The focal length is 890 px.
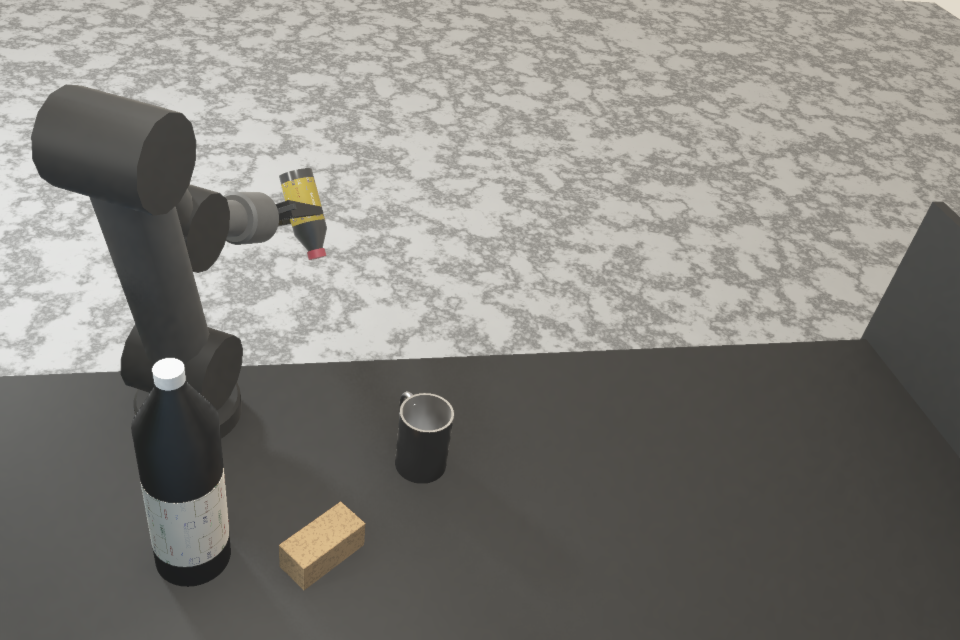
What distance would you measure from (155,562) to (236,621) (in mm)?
124

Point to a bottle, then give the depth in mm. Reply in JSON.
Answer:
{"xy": [182, 478], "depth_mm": 926}

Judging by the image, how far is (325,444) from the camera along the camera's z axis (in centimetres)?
124.1

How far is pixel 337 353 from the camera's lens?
2637 mm

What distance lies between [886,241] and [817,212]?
28.9 cm

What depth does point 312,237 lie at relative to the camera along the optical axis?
56.92 inches

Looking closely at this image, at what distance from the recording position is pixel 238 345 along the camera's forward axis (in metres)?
1.20

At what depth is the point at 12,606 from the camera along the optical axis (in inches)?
39.37

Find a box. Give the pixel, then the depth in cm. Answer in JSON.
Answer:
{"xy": [321, 545], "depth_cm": 106.0}

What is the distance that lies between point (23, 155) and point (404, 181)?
54.76 inches

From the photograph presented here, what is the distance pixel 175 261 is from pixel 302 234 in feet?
1.44

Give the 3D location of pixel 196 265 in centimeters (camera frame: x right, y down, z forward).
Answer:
(-36.7, -7.1, 115.0)

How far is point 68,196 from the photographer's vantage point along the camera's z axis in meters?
3.08

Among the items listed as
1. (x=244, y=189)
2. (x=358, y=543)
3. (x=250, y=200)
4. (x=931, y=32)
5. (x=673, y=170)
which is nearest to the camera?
(x=358, y=543)

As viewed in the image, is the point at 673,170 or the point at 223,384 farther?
the point at 673,170

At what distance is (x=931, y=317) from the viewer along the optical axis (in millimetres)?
1430

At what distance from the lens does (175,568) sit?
3.359 ft

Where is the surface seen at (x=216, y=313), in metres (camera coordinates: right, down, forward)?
(-0.804, -0.020, 2.707)

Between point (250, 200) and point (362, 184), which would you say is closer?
point (250, 200)
